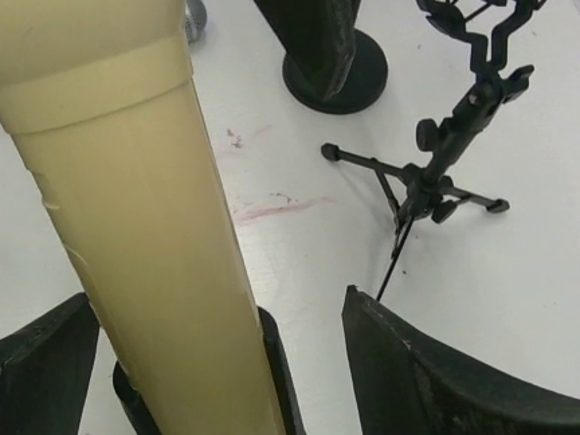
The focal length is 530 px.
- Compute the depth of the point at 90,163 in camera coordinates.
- Its depth is about 8.5 centimetres.
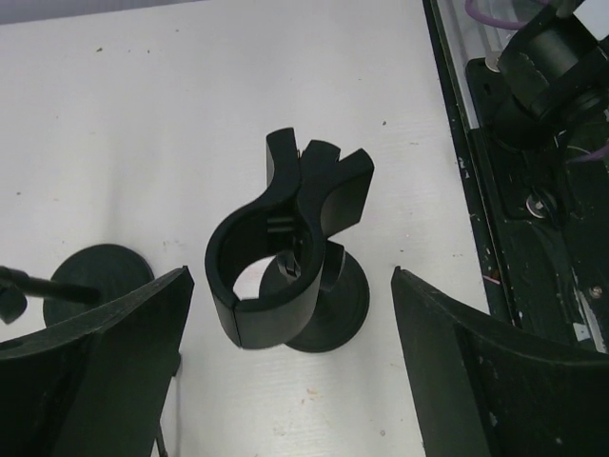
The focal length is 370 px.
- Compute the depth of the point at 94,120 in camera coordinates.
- Its depth is about 46.0 centimetres.
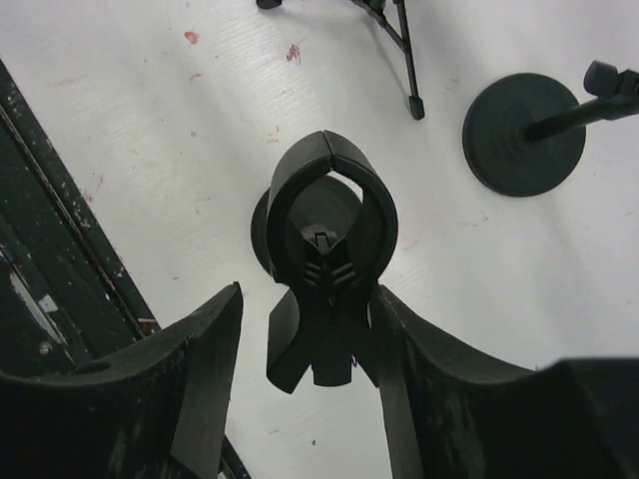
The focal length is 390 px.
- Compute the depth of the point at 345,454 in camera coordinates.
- Its depth is about 39.7 centimetres.
